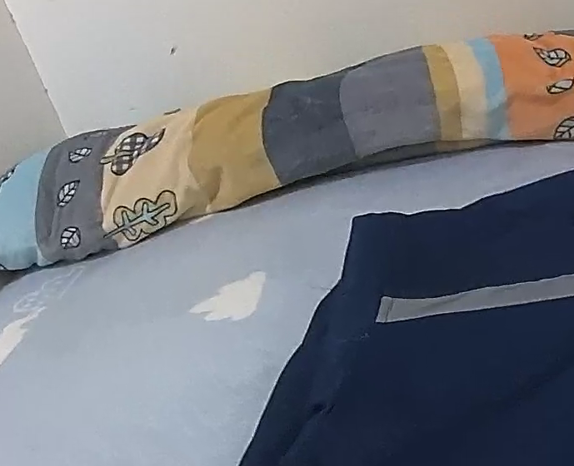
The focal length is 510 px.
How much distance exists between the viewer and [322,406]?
0.230 meters

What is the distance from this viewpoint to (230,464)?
0.917 ft

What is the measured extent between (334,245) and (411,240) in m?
0.172

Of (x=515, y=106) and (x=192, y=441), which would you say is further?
(x=515, y=106)

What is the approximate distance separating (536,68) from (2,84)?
1.106m

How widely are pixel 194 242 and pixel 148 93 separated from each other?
683 mm

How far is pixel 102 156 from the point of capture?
77.0cm

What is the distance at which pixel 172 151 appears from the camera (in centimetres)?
72.0

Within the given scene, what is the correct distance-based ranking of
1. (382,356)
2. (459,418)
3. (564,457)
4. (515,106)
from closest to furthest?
1. (564,457)
2. (459,418)
3. (382,356)
4. (515,106)

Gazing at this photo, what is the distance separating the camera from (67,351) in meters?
0.515

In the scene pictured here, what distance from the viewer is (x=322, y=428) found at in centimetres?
21.8

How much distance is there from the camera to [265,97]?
2.313 feet

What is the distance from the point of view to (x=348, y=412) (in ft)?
0.726

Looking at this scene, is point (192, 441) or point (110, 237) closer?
point (192, 441)

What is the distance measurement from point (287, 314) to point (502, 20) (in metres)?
0.925

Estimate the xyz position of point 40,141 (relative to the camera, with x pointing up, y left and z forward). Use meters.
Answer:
(0.258, 0.602, 1.165)

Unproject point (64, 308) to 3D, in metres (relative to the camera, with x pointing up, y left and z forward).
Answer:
(-0.089, 0.299, 0.641)

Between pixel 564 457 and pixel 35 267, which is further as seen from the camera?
pixel 35 267

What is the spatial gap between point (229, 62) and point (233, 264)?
2.415 ft

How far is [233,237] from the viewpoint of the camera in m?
0.626

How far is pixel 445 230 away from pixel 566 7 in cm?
94.9

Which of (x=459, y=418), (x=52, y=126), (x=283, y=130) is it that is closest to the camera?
(x=459, y=418)

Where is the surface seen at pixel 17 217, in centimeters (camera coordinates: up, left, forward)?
(4.8, 45.0, 78.4)
